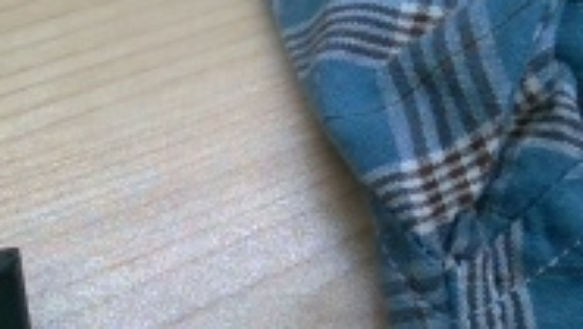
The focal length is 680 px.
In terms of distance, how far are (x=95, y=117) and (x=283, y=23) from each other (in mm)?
38

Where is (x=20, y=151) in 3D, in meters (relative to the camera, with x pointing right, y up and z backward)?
(-0.046, 0.002, -0.116)

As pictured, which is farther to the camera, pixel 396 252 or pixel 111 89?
pixel 111 89

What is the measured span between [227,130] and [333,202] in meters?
0.02

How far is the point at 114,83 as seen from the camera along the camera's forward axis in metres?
0.12

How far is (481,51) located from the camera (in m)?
0.10

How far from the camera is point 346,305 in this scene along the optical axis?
0.333ft

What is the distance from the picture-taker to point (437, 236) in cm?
10.1

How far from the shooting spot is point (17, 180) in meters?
0.11

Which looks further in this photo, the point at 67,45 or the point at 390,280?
the point at 67,45

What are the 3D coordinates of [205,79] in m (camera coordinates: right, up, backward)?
(-0.015, 0.015, -0.124)

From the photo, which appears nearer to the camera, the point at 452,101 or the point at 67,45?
the point at 452,101

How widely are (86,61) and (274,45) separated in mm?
34

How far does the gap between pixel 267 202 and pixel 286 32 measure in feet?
0.11

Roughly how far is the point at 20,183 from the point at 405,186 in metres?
0.06

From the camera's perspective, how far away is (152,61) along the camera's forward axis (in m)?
0.13

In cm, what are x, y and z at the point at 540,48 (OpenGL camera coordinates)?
(3.7, 1.7, -10.4)

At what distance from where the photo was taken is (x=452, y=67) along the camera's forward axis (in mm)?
106

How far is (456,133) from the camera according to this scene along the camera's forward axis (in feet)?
0.34

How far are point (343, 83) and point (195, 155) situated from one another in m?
0.03

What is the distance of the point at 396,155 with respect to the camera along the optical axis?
0.343 ft
